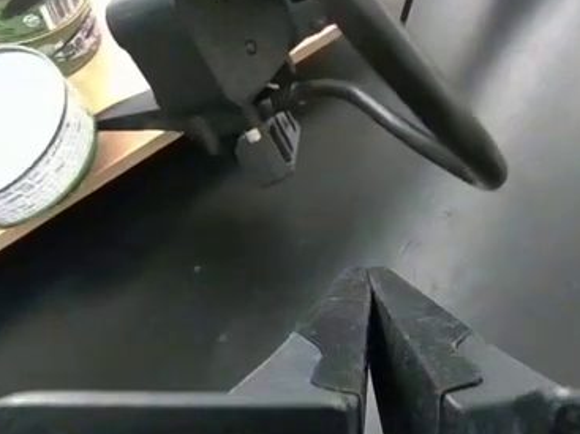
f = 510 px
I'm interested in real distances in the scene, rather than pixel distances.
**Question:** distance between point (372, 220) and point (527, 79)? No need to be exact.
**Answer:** 19 cm

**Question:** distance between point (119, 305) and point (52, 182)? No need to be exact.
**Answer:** 8 cm

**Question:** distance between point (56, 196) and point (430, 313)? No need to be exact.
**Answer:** 22 cm

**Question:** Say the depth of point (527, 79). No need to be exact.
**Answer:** 40 cm

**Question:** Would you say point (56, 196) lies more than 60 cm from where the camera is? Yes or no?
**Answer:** No

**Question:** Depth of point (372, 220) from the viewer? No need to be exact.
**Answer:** 33 cm

